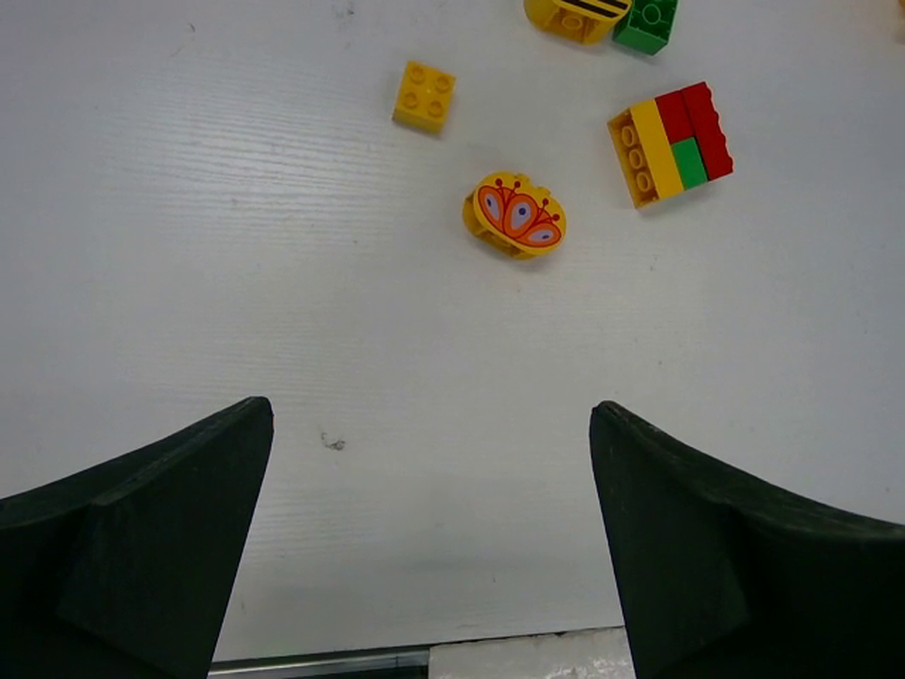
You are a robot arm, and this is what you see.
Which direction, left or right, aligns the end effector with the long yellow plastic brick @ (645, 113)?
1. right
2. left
1. right

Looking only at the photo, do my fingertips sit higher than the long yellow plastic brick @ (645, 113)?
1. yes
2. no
2. no

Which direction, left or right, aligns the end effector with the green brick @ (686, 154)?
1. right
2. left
1. right

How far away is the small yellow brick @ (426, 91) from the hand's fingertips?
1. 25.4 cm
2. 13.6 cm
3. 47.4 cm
1. 25.4 cm

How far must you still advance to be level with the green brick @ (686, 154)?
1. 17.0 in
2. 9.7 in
2. 9.7 in

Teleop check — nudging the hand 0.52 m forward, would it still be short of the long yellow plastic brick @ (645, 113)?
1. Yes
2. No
2. No

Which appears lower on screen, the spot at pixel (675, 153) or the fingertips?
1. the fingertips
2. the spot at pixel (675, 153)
1. the fingertips

